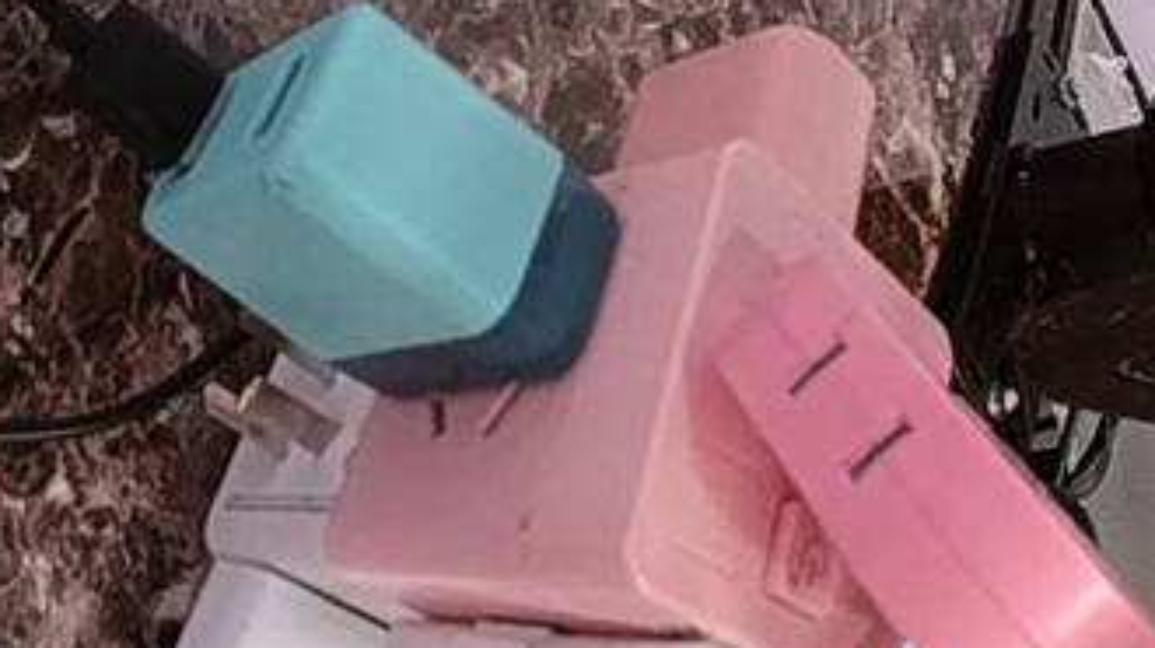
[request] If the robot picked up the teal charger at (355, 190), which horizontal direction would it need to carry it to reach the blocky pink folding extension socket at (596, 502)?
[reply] Right
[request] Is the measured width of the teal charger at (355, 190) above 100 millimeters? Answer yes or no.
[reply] No
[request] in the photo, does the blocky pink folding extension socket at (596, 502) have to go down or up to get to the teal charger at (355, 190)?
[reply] Up
